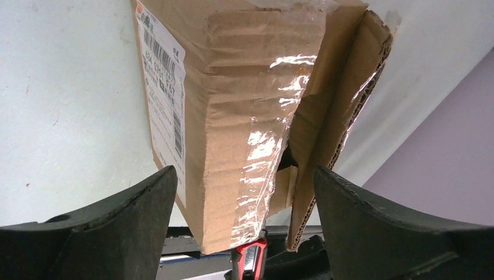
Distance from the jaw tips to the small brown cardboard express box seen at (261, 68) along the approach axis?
11 mm
